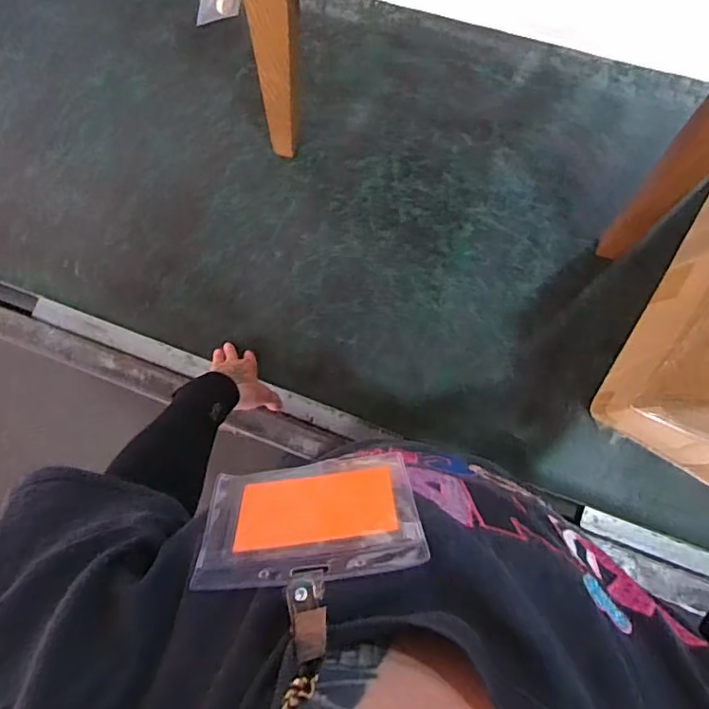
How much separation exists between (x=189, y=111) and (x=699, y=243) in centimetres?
76.2

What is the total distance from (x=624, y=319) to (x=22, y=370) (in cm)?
149.2

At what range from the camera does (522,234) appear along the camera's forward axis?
807 millimetres

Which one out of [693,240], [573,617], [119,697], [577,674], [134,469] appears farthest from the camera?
[693,240]

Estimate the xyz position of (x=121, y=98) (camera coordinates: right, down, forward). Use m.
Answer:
(-0.368, -0.406, 0.876)

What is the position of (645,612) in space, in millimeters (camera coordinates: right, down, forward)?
(146, 130, 278)

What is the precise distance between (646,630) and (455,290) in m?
0.58

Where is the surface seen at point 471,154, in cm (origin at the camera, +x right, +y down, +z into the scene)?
(17.7, -30.3, 83.7)

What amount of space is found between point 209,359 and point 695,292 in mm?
644

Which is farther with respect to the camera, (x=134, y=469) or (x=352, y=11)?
(x=352, y=11)

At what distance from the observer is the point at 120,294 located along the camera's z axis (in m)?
0.84

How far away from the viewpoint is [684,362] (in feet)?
1.89

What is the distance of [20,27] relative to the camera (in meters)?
0.93

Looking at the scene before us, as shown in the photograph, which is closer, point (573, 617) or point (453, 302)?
point (573, 617)

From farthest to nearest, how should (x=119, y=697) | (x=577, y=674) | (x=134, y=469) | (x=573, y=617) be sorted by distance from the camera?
1. (x=134, y=469)
2. (x=573, y=617)
3. (x=577, y=674)
4. (x=119, y=697)

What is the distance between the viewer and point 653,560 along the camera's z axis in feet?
2.38

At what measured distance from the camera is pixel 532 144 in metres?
0.82

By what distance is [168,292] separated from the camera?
837 mm

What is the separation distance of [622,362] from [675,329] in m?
0.10

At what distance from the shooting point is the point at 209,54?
86.8cm

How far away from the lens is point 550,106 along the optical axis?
82.4 centimetres

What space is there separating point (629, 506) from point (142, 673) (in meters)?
0.70

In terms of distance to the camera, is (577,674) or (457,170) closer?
(577,674)
